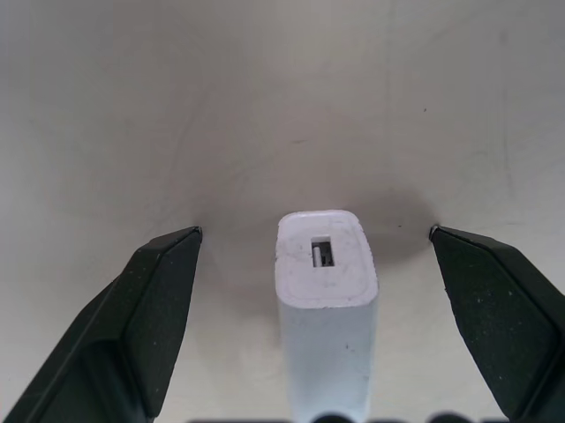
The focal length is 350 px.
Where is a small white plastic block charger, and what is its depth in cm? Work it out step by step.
Pixel: (324, 268)
Edge pixels: (279, 317), (375, 315)
Apparent span = √((375 − 279)² + (317 − 315)²) = 96 px
Actual span ≈ 2.1 cm
Distance from the camera = focal length × actual span ÷ apparent span = 350 × 2.1 ÷ 96 = 7.7 cm
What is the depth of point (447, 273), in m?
0.09
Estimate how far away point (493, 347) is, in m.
0.07
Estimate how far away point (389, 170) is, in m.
0.09
